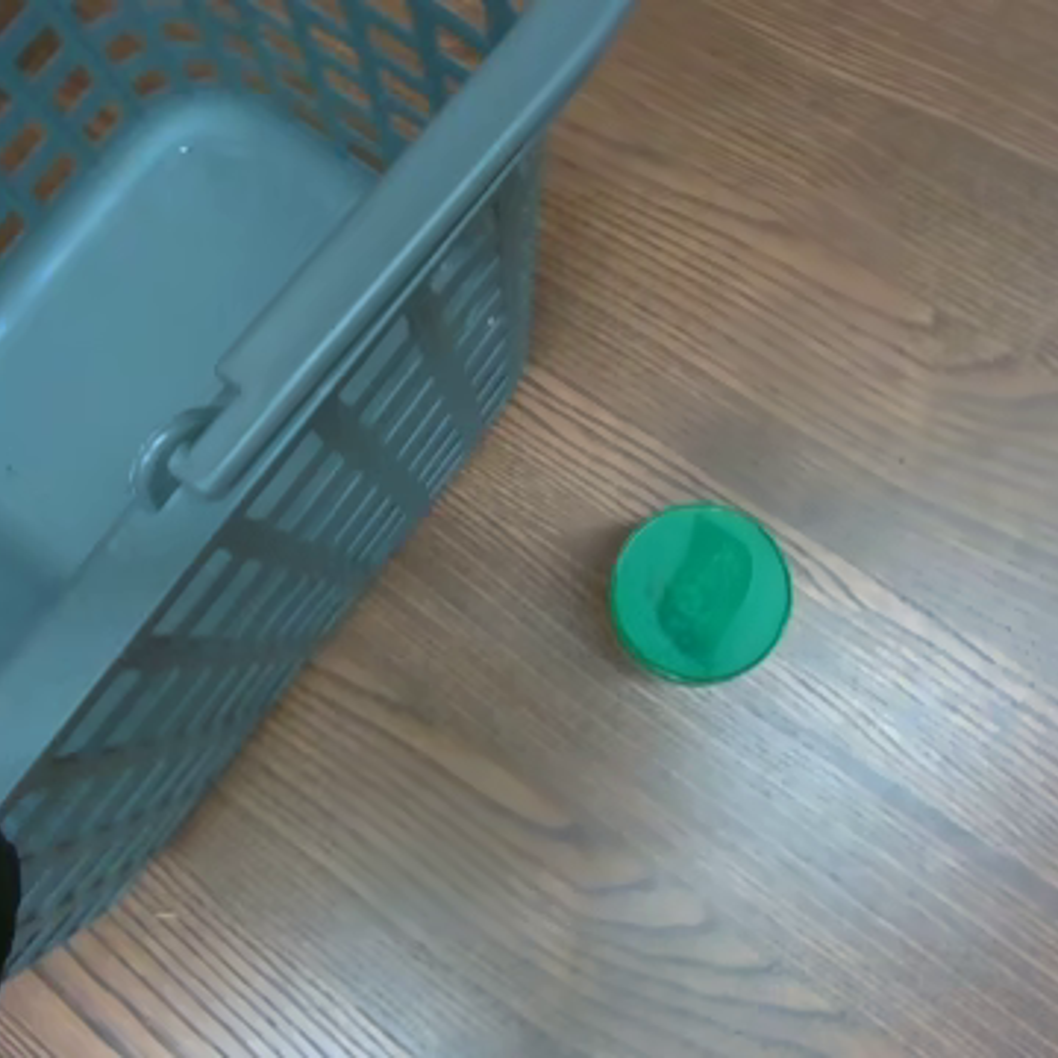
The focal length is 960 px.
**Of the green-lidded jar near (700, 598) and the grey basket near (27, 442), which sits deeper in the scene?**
The grey basket.

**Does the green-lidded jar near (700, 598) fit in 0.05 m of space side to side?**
No.

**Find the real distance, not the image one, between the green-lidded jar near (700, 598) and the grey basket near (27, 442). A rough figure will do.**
About 31 cm.

